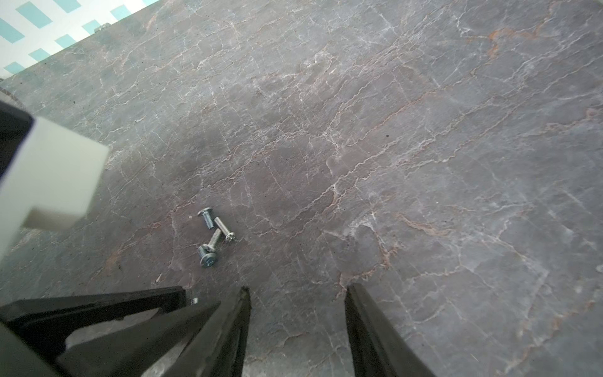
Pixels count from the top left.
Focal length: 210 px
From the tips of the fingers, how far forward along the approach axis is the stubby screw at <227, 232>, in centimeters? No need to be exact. 7
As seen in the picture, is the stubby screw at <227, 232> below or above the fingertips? above
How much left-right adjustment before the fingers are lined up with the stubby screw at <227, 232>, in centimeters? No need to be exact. left: 6
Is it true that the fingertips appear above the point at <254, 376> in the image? yes
